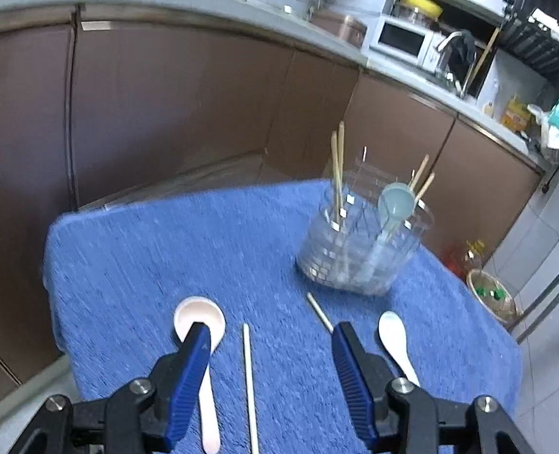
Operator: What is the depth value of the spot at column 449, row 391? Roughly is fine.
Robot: 0.30 meters.
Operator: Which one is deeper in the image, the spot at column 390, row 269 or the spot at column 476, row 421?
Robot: The spot at column 390, row 269.
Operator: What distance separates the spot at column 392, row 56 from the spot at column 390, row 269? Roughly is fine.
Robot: 1.63 meters.
